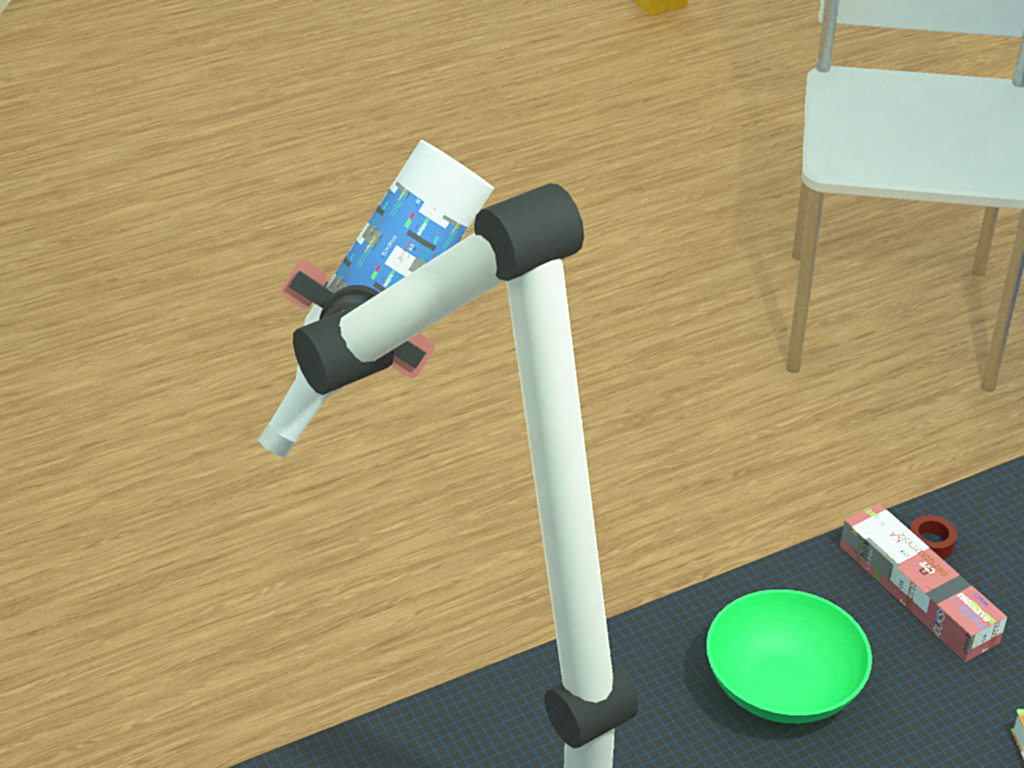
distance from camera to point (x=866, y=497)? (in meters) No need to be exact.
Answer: 3.1m
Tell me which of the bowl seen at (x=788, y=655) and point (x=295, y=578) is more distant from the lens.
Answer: point (x=295, y=578)
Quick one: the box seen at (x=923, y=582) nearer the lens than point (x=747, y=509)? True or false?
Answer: true
